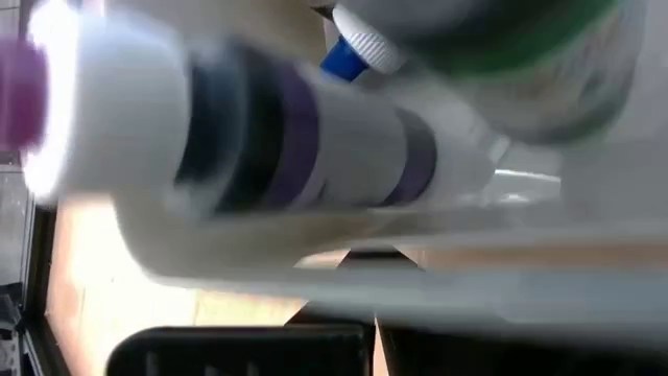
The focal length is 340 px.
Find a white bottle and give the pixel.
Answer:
[283, 137]

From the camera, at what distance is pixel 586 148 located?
0.106m

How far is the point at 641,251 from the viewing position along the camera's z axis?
0.097 meters

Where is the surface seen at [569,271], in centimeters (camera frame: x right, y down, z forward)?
(7.3, 2.5, 10.5)

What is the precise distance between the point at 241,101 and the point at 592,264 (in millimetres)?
110

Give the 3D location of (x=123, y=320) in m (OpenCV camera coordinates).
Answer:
(-0.193, 0.117, 0.304)

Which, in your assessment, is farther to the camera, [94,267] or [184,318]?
[94,267]

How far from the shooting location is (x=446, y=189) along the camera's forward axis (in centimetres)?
12.8

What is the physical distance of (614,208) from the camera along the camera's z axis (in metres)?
0.102

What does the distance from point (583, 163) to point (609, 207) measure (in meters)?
0.015

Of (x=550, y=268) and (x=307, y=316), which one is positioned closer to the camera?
(x=307, y=316)

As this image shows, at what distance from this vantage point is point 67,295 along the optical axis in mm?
407

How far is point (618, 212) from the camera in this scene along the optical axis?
0.101m

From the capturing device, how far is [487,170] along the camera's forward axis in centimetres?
12.1

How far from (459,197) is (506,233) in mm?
20

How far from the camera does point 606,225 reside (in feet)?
0.335

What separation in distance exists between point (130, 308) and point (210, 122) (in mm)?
296

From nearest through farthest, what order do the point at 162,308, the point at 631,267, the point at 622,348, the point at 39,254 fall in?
the point at 622,348 → the point at 631,267 → the point at 162,308 → the point at 39,254
